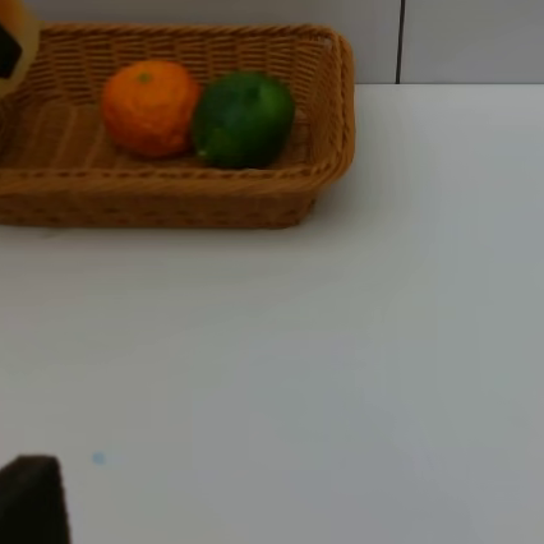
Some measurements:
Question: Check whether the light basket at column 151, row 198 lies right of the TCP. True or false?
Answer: false

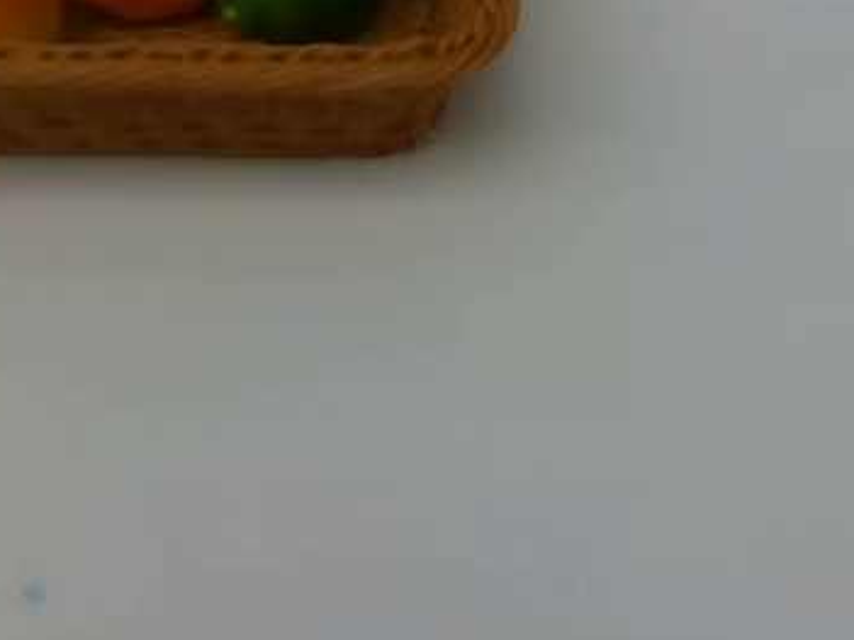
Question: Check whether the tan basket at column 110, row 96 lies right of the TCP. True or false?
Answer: false

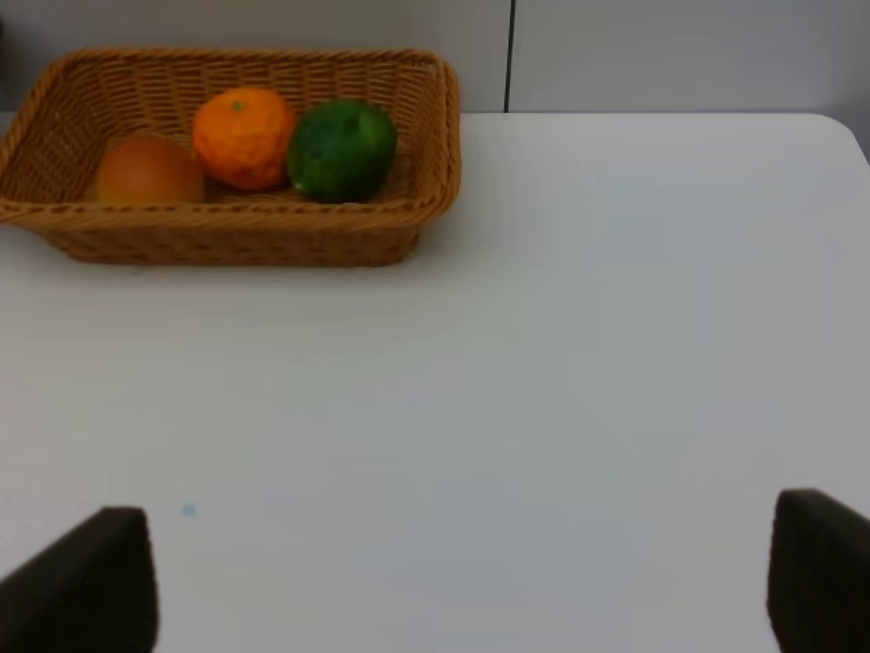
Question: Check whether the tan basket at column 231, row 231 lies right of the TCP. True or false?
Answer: false

